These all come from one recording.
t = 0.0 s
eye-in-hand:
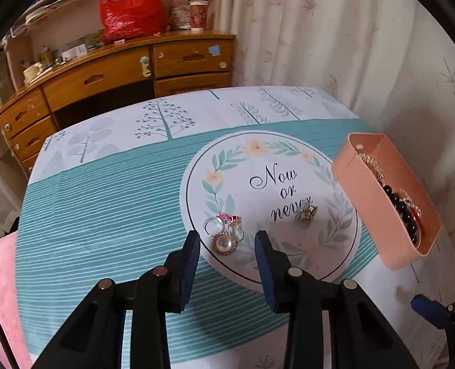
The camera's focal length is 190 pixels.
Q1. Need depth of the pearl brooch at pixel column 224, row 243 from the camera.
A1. 15.1 cm

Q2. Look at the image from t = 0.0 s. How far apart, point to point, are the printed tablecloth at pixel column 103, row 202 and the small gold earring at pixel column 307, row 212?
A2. 20.9 cm

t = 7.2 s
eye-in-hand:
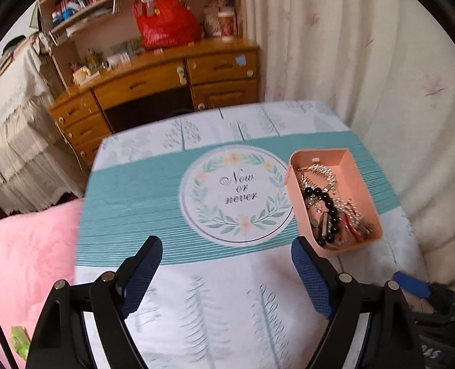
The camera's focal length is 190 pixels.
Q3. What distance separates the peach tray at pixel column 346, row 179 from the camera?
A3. 31.2 cm

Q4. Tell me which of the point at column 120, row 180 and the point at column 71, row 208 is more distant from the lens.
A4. The point at column 71, row 208

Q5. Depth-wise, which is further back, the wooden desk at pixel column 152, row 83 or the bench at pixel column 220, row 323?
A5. The wooden desk

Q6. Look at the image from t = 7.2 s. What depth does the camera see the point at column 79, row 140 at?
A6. 86.5 cm

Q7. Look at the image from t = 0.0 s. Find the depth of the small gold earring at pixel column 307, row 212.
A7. 17.5 cm

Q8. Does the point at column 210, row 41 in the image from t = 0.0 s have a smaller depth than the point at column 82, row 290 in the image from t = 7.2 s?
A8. No

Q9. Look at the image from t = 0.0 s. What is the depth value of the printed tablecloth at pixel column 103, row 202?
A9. 16.3 cm

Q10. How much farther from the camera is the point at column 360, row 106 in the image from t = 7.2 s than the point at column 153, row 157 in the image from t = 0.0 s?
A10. 17.8 cm

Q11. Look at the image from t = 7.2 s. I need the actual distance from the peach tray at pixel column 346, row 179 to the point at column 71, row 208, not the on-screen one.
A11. 78.5 cm

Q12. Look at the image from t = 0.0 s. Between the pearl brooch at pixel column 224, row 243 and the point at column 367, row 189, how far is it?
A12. 16.2 cm

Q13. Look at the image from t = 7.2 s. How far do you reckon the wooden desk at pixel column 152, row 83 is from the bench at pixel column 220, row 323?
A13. 94.6 cm

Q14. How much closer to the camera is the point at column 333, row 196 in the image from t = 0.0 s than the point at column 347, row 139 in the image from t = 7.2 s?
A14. 19.6 cm

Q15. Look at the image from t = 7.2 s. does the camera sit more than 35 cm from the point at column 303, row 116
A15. Yes

